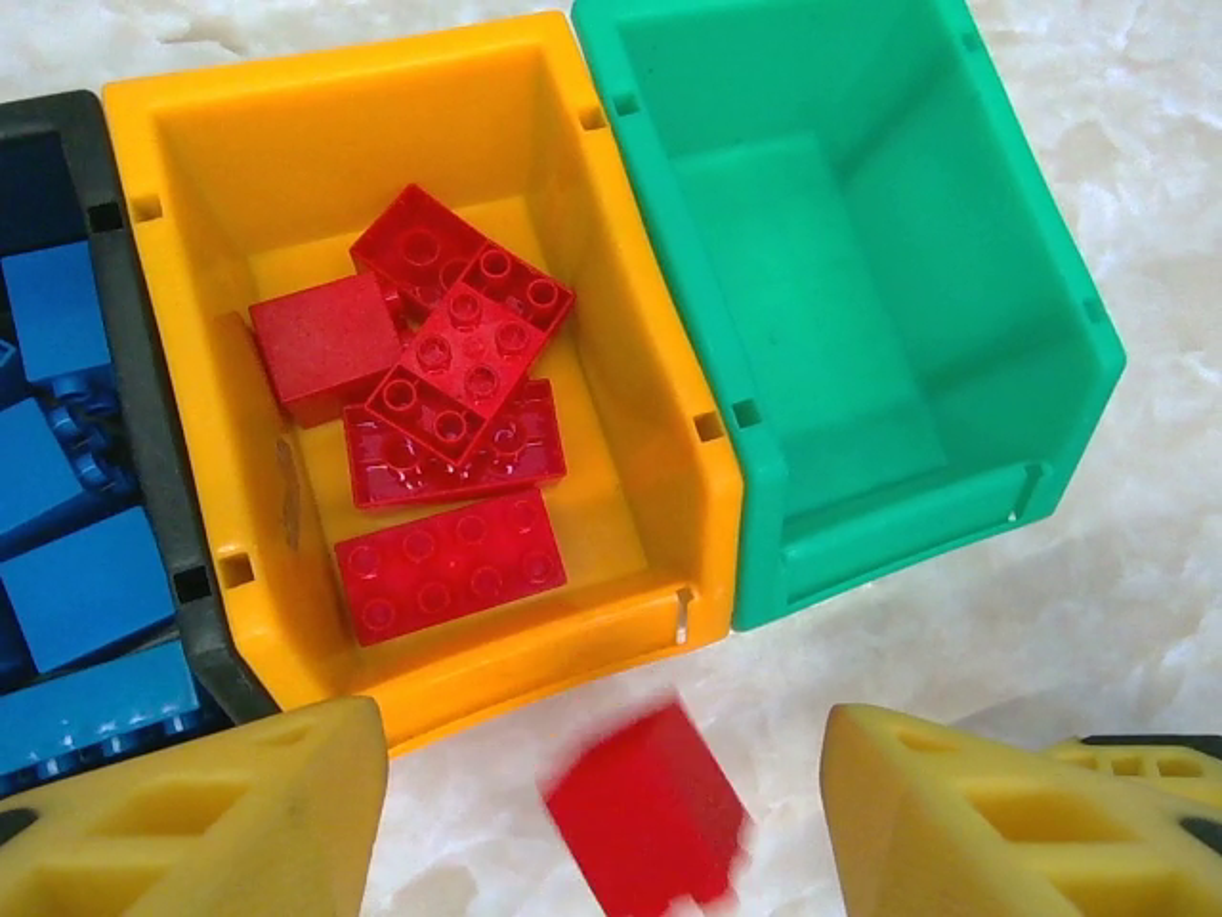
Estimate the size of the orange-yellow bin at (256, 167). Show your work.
True size ≈ 17.9 cm
Edges: (363, 46), (520, 701)
Apparent size = √((520 - 363)² + (701 - 46)²) = 674 px
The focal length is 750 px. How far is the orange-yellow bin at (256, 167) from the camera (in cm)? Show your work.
Depth = focal length × true size / apparent size = 750 × 17.9 / 674 = 19.9 cm
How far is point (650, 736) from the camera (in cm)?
18.0
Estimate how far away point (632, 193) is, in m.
0.199
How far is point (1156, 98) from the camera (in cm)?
33.2
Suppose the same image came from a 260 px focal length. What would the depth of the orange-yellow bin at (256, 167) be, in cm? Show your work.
Depth = focal length × true size / apparent size = 260 × 17.9 / 674 = 6.9 cm
